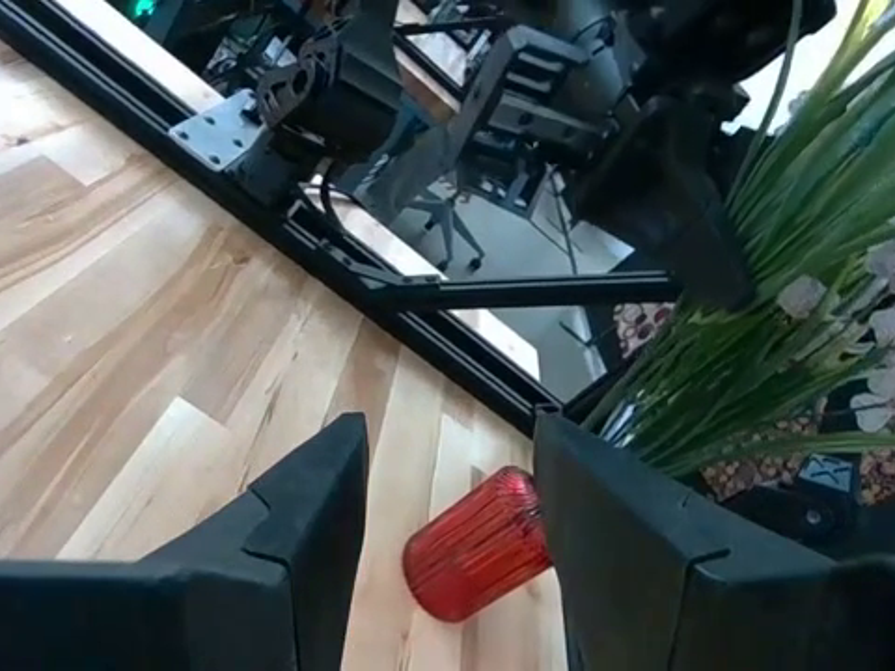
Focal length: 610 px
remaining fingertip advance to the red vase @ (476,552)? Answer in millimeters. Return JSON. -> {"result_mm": 181}
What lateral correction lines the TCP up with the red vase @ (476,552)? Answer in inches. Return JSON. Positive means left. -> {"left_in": -1.2}
